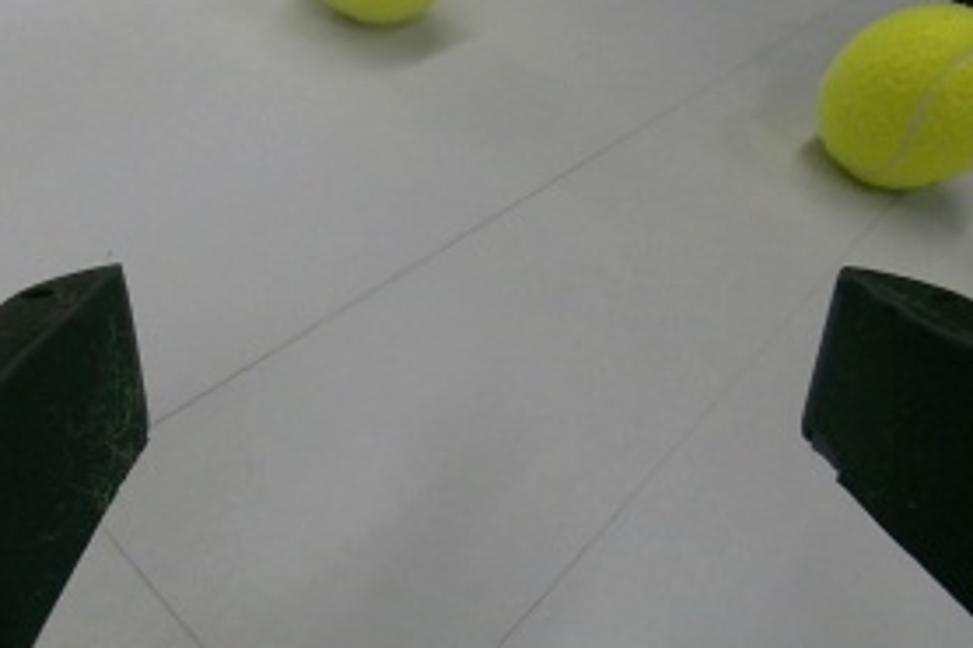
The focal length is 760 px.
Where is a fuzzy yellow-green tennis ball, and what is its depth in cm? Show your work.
Position in the image: (925, 78)
Opposite edges: (924, 5), (924, 183)
Apparent size = 183 - 5 = 178 px
Actual size ≈ 6.3 cm
Depth = focal length × actual size / apparent size = 760 × 6.3 / 178 = 26.9 cm
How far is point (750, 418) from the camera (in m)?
0.214
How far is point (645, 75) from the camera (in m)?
0.337
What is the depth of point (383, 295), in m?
0.220
